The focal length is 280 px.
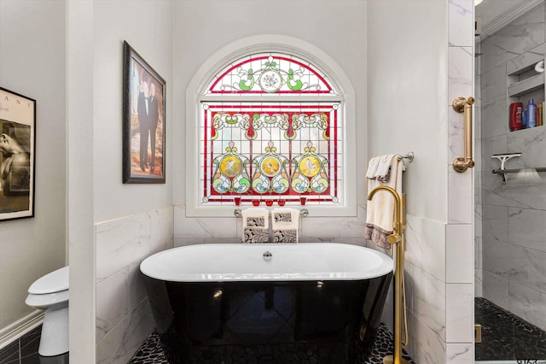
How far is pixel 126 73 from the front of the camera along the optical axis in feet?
5.64

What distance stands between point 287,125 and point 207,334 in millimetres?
1840

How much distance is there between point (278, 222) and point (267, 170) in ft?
1.68

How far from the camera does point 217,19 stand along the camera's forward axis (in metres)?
2.58

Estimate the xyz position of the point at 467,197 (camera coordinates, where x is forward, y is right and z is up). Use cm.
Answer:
(144, 99, -8)

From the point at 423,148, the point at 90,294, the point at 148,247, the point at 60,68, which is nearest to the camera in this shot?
the point at 90,294

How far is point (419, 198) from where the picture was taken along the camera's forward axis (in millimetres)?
1726

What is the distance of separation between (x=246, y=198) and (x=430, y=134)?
1.60 m

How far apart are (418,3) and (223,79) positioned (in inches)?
65.2

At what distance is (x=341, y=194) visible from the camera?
8.71ft

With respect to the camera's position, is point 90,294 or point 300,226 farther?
point 300,226

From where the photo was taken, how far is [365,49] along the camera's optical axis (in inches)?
103

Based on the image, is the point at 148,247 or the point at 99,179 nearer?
the point at 99,179

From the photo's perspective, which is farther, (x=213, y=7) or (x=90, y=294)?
(x=213, y=7)

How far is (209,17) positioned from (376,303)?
8.75ft

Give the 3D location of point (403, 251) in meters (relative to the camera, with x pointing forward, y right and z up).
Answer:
(1.62, 0.74, -0.40)

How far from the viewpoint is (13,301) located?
6.77 ft

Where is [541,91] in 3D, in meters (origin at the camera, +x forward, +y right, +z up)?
(1.51, 1.43, 0.48)

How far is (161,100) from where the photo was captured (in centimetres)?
230

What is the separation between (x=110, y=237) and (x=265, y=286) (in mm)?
886

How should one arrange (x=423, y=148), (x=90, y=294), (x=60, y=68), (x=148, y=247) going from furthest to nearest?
1. (x=60, y=68)
2. (x=148, y=247)
3. (x=423, y=148)
4. (x=90, y=294)

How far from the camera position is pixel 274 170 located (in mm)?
2660

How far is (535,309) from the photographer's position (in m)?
1.58
